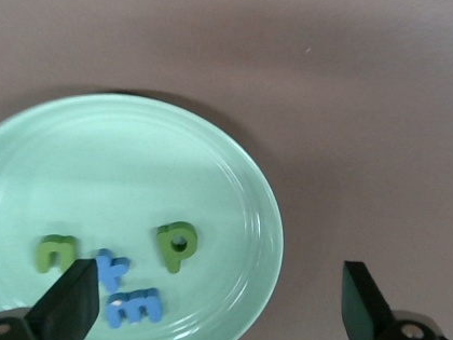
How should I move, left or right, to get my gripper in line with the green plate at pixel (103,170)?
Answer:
left
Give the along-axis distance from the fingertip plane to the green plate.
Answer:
approx. 9.3 centimeters
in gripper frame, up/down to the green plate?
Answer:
up 2.8 centimeters
